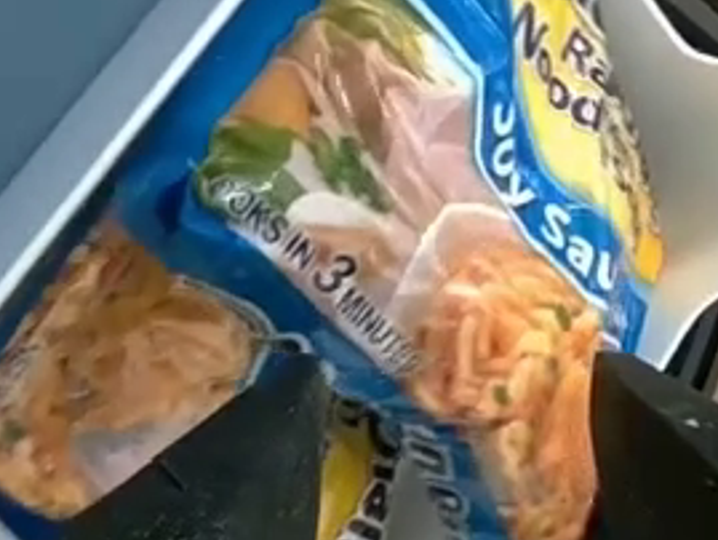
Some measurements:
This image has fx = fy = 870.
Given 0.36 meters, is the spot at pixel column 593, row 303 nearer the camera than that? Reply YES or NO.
YES.
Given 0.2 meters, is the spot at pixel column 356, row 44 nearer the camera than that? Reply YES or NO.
YES.
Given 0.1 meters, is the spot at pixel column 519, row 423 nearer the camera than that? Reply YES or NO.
NO.
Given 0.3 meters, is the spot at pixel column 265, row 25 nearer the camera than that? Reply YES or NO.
YES.
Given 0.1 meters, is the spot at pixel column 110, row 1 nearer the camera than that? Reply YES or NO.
NO.
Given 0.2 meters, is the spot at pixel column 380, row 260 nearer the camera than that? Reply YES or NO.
YES.
